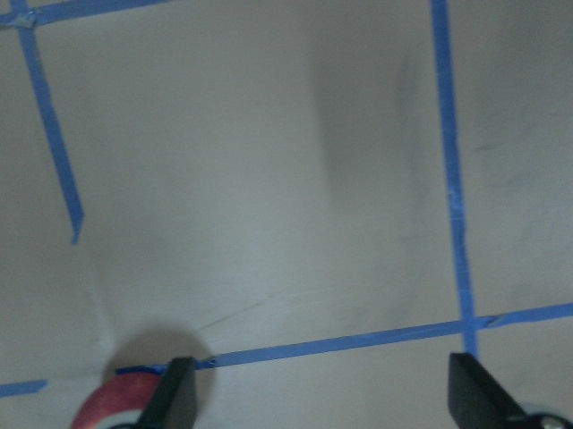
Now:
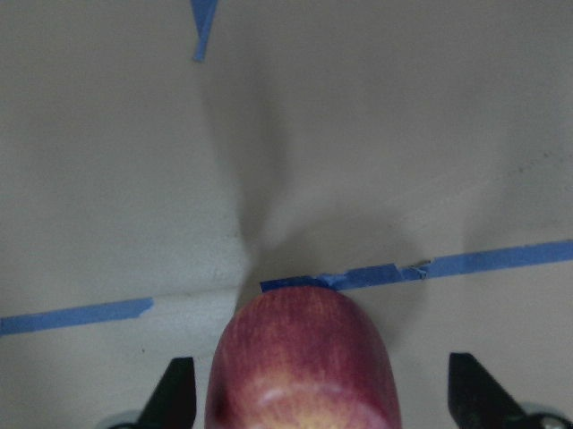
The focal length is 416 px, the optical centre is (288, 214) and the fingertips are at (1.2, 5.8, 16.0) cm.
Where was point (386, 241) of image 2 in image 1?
[188, 344]
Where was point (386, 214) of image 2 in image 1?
[186, 328]
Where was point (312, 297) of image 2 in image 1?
[137, 379]
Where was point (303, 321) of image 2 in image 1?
[124, 394]
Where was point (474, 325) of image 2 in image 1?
[252, 397]
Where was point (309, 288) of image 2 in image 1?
[139, 374]
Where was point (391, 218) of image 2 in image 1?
[190, 330]
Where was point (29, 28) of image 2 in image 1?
out of view
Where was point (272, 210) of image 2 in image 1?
[121, 326]
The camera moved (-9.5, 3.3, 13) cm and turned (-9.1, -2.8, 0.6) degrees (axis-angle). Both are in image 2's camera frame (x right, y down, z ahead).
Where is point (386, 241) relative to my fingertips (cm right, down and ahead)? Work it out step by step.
Match in image 1: (188, 344)
Lens distortion: small
Without the rotation = (188, 344) rotated by (9.1, 2.8, -0.6) degrees = (213, 274)
Parallax in x = 213 - 386 = -173 px
Pixels from centre = 213 - 288 = -75 px
Depth = (focal length · move right - pixels from centre · move ahead) / parallax = (416 · (-9.5) - (-75) · 13) / (-173) = (-3952 - (-975)) / (-173) = -2977 / (-173) = 17.2 cm
Right of the camera = (x - centre x) · depth / focal length = (386 - 288) · 17.2 / 416 = 4.1 cm
Down from the camera = (y - centre y) · depth / focal length = (241 - 214) · 17.2 / 416 = 1.1 cm
Offset = (right, down, depth) - fingertips = (4.1, 1.1, 17.2) - (1.2, 5.8, 16.0) = (2.9, -4.7, 1.2) cm
Between the fingers? no
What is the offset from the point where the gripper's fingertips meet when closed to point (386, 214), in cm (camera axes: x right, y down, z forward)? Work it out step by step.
Match in image 1: (186, 328)
Lens distortion: small
Without the rotation = (186, 328) rotated by (9.1, 2.8, -0.6) degrees = (211, 259)
Parallax in x = 211 - 386 = -175 px
Pixels from centre = 211 - 288 = -77 px
Depth = (focal length · move right - pixels from centre · move ahead) / parallax = (416 · (-9.5) - (-77) · 13) / (-175) = (-3952 - (-1001)) / (-175) = -2951 / (-175) = 16.9 cm
Right of the camera = (x - centre x) · depth / focal length = (386 - 288) · 16.9 / 416 = 4.0 cm
Down from the camera = (y - centre y) · depth / focal length = (214 - 214) · 16.9 / 416 = 0.0 cm
Offset = (right, down, depth) - fingertips = (4.0, 0.0, 16.9) - (1.2, 5.8, 16.0) = (2.8, -5.8, 0.9) cm
Between the fingers? no
